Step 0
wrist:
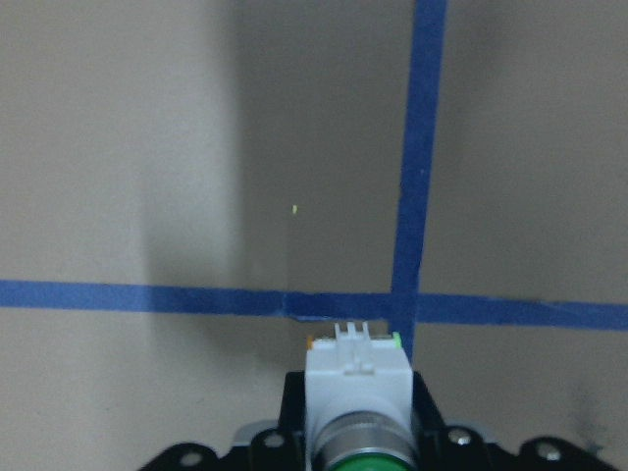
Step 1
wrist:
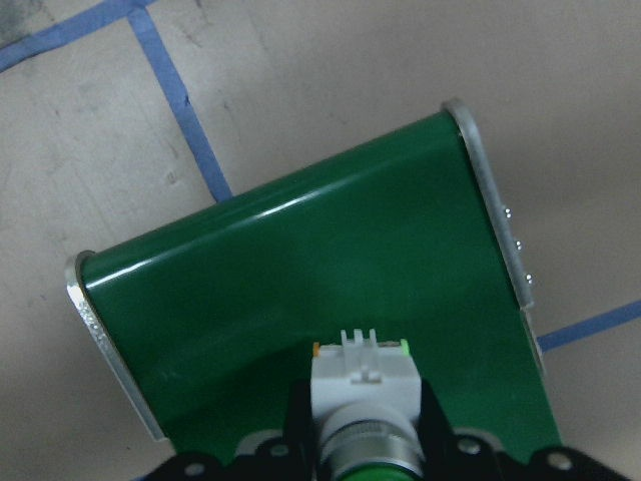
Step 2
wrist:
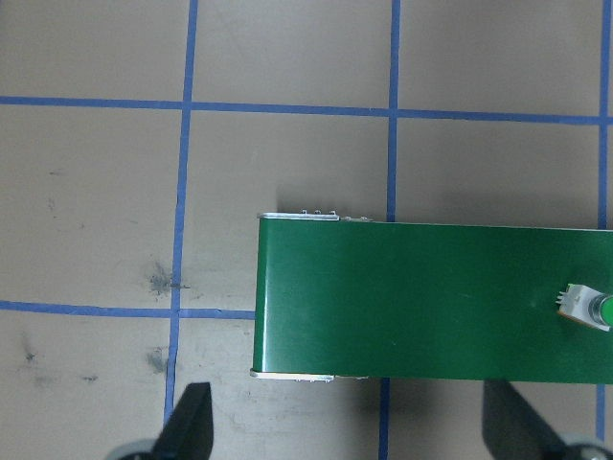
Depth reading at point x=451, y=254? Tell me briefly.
Roughly 437 millimetres from the viewpoint.
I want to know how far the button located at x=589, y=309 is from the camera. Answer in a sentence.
It's roughly 398 millimetres from the lens.
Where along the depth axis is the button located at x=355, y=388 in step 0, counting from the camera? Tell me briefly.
Around 130 millimetres.
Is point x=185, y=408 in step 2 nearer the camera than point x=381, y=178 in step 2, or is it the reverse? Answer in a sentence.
Point x=185, y=408 in step 2 is closer.
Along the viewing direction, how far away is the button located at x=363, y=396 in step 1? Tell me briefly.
About 133 millimetres from the camera.
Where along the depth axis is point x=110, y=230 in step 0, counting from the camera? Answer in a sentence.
I'd estimate 154 millimetres.
